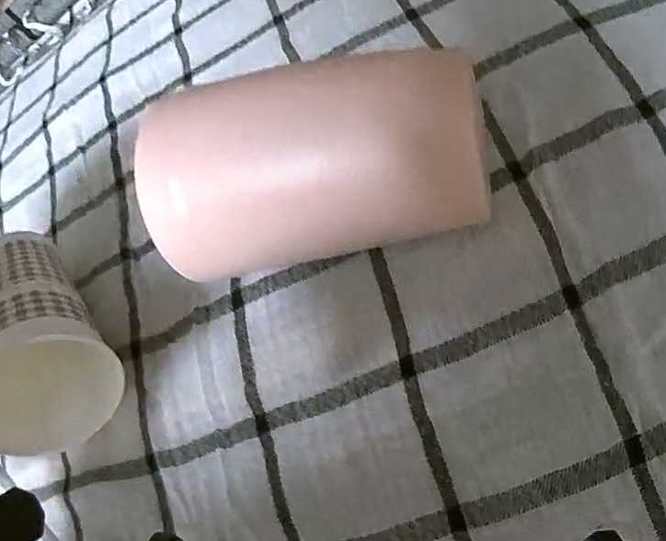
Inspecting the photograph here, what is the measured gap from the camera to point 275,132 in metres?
0.17

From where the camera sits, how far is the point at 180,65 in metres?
0.32

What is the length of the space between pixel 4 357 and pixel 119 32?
0.937ft

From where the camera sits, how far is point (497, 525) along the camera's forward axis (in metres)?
0.15

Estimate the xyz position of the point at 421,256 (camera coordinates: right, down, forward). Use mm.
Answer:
(31, -5, 201)

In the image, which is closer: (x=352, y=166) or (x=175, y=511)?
(x=352, y=166)

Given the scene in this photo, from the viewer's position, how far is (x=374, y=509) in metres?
0.17

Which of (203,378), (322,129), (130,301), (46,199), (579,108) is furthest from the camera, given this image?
(46,199)

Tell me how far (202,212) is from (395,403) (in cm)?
8.8

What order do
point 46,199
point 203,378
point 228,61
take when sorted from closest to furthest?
point 203,378 → point 228,61 → point 46,199

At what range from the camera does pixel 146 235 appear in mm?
271

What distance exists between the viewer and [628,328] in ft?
0.52

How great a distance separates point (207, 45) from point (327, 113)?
0.628 ft

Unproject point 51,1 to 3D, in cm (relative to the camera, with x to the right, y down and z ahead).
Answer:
(-24.6, -24.8, 41.5)

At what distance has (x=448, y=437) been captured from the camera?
0.17 metres

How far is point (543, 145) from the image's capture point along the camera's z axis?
19.7 cm

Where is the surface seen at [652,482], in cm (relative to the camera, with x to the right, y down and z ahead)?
(9.4, 5.9, 13.8)

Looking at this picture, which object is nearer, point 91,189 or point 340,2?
point 340,2

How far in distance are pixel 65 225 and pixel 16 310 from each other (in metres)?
0.12

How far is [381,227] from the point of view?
178 millimetres

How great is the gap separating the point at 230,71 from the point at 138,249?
107 mm

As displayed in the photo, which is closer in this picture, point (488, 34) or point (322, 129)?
point (322, 129)

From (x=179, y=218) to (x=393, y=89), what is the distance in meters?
0.08
